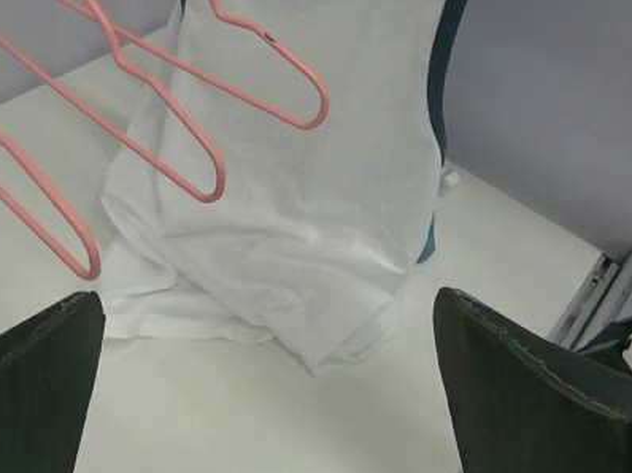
estimated depth of the spot at (512, 121)	821 mm
range to the spot at (378, 43)	534 mm
the spot at (142, 240) observed depth	666 mm
the spot at (608, 246) depth value	819 mm
the spot at (142, 240) ↔ the spot at (358, 430) distance	300 mm
